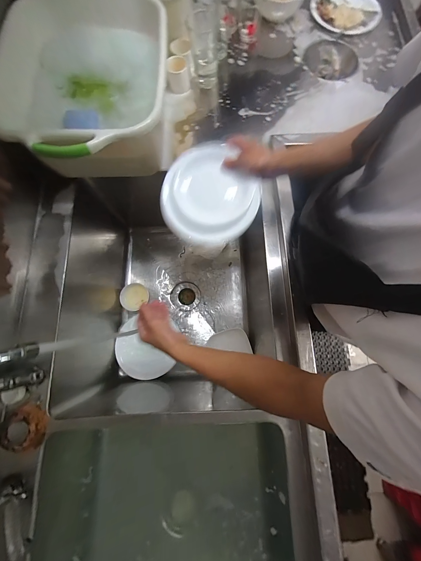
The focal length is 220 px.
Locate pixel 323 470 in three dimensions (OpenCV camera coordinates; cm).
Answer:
(22.1, 36.4, 44.1)

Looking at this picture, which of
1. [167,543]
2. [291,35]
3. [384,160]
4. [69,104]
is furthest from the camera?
[291,35]

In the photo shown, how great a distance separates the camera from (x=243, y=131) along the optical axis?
0.640 metres

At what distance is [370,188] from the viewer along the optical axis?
22.3cm

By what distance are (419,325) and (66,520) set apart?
27.50 inches

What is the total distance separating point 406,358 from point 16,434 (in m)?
0.683

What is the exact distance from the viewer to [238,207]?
501mm

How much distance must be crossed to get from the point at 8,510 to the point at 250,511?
0.453m

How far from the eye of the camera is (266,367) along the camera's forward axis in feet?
1.167

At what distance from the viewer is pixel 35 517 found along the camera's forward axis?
457 millimetres

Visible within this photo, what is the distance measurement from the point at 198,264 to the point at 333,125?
66.0 cm

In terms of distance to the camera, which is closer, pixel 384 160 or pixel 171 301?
pixel 384 160

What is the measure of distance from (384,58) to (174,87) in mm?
679

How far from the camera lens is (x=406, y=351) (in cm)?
17.5

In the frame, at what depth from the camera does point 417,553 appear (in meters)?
1.045

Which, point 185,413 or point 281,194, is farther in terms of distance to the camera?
point 281,194

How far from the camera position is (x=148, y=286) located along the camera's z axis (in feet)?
3.106

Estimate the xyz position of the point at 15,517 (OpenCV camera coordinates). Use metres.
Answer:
(-0.355, 0.429, 0.442)

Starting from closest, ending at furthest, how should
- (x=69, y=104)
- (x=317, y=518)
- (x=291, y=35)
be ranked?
(x=317, y=518) → (x=69, y=104) → (x=291, y=35)

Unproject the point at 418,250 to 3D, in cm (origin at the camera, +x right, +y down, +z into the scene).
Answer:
(16.5, -2.4, 16.9)

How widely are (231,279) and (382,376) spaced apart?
729mm

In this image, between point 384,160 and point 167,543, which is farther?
point 167,543

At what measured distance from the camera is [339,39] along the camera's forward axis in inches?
25.80
